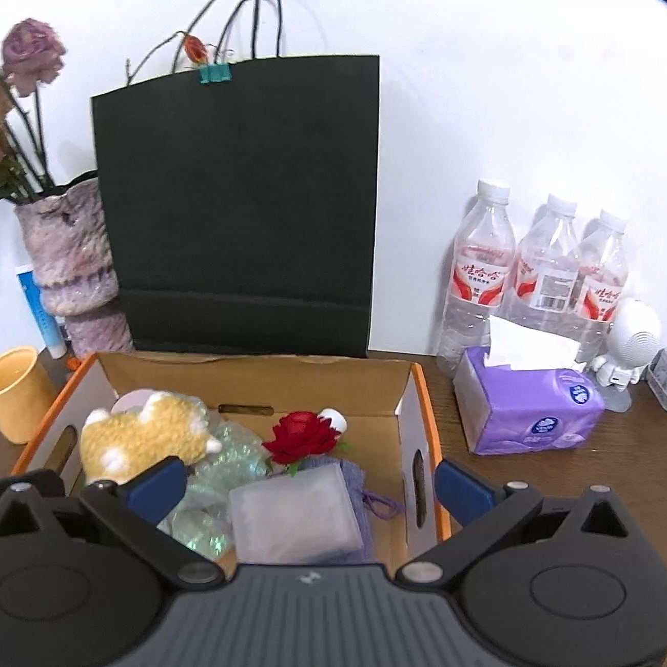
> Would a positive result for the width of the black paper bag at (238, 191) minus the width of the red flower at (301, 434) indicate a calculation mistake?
No
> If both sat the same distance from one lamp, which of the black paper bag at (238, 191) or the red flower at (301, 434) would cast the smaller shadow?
The red flower
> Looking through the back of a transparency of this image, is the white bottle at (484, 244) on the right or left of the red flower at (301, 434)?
Left
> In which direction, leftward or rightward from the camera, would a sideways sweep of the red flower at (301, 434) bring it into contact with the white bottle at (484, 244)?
Rightward
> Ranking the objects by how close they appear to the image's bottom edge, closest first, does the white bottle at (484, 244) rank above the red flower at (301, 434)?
No
